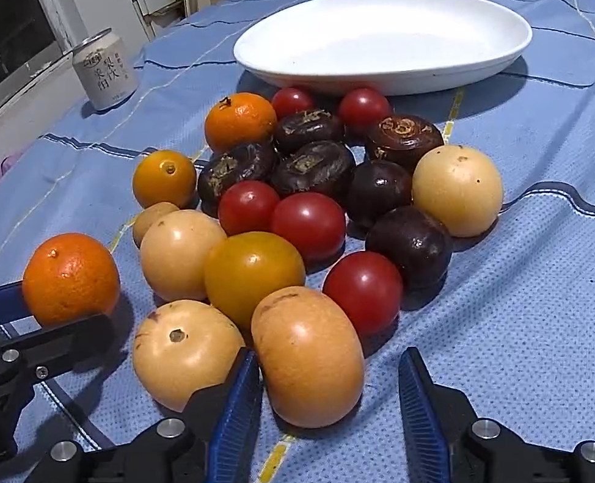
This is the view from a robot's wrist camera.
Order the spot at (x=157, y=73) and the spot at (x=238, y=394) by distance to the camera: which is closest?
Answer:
the spot at (x=238, y=394)
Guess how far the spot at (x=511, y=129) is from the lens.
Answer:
19.9 centimetres
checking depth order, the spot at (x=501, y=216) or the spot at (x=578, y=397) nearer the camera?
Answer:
the spot at (x=578, y=397)
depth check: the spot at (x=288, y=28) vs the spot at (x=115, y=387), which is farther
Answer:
the spot at (x=288, y=28)
